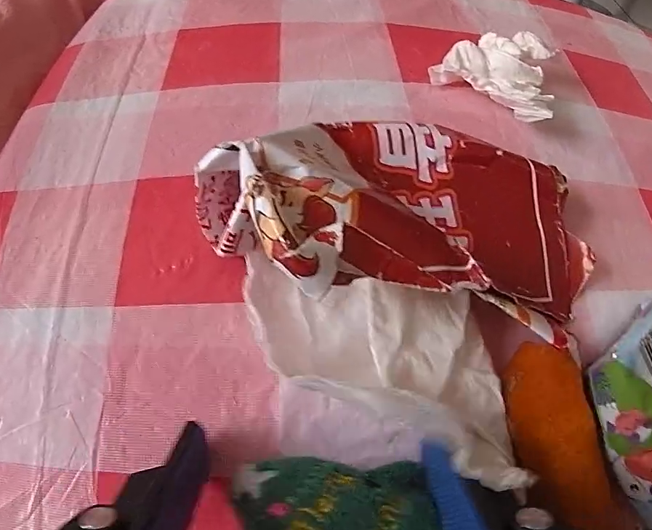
Query: Which is nearer to us in this shot, the spot at pixel (x=417, y=35) or the spot at pixel (x=477, y=211)?
Result: spot at pixel (x=477, y=211)
Query: Give me the range from the camera to the spot at pixel (x=493, y=366). Use mm. No need to be exact. Digits only.
Result: 132
Query: Let me know the depth of the spot at pixel (x=477, y=512). Use mm. No need to be exact. Digits only.
Result: 77
Query: Estimate depth: the spot at pixel (x=372, y=83). Use mm. No need to be exact. Digits only.
Result: 196
